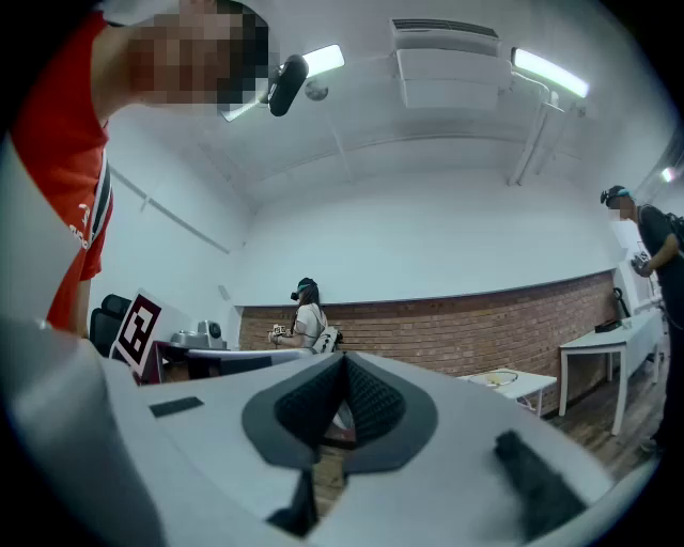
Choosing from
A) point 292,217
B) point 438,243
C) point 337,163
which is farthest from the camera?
point 292,217

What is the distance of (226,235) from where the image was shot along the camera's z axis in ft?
6.75

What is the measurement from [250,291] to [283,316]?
0.60m

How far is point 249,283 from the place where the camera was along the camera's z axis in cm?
202.9

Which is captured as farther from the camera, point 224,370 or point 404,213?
point 404,213

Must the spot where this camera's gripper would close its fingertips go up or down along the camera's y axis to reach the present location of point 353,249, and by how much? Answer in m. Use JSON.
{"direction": "up", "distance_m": 0.327}

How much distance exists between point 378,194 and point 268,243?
5.422 feet

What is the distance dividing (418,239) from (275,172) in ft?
7.20

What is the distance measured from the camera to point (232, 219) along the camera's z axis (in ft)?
7.13

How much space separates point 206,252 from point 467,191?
11.246ft

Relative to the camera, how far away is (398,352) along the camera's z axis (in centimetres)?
136.1

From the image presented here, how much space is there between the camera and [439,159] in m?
1.70

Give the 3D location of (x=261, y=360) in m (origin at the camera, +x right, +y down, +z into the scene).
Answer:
(-0.058, 0.061, 0.100)

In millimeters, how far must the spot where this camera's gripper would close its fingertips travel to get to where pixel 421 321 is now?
1543

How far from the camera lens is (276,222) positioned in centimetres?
230.6

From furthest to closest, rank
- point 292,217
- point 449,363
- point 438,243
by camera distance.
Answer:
point 292,217
point 438,243
point 449,363

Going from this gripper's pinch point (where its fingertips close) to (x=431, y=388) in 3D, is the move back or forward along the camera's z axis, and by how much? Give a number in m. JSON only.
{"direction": "back", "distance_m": 0.051}

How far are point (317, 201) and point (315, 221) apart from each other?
1.262 ft

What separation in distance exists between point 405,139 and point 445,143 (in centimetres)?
52.9

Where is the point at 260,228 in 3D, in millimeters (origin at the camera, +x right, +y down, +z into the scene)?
(-1329, -756, 2391)

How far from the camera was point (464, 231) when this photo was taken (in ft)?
4.68

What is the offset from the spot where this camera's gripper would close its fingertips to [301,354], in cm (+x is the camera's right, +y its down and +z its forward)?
(-2.5, 0.9, 1.0)

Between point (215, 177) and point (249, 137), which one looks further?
point (215, 177)

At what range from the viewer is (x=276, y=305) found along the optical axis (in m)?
1.78

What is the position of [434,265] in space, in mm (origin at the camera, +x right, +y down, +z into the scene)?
(870, -88, 1405)

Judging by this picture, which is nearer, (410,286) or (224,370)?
(224,370)

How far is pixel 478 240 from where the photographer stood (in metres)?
1.35
